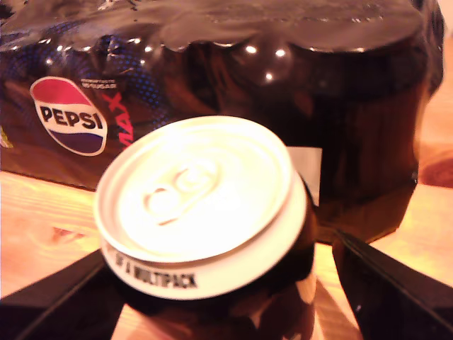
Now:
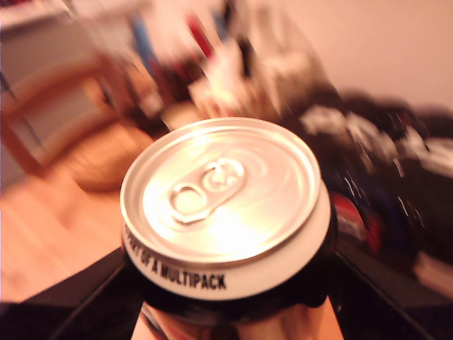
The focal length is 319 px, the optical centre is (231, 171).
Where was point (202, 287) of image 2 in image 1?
moved
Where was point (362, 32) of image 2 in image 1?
out of view
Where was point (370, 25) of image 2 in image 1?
out of view
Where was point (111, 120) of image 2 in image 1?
out of view
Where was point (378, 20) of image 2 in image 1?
out of view
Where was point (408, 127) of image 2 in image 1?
out of view
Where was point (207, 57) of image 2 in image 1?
out of view
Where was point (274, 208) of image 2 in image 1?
moved
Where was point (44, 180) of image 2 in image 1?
out of view
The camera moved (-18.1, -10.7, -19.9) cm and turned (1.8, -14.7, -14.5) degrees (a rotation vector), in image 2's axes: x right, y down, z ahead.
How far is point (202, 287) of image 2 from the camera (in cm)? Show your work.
Match in image 1: it moved, so can't triangulate
Estimated depth ≈ 6.9 cm
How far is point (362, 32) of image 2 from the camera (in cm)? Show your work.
Match in image 1: out of view, so can't triangulate
Estimated depth ≈ 55.9 cm
